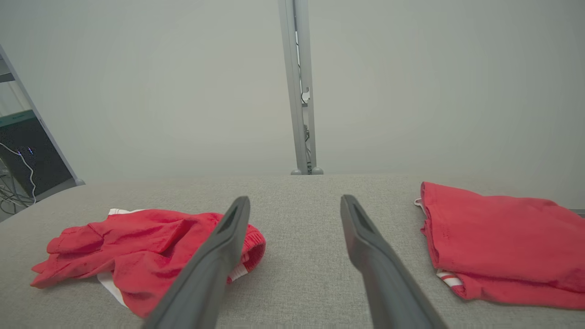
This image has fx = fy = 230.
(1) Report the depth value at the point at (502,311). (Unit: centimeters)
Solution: I'd estimate 19.9 cm.
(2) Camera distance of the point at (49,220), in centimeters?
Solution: Roughly 41.6 cm.
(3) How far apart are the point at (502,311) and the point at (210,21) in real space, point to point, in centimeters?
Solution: Just about 80.7 cm.
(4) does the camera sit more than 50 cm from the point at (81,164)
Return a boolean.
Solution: true
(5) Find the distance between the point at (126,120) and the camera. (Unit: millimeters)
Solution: 791 mm from the camera.
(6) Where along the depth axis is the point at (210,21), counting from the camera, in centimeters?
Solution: Approximately 60.4 cm.
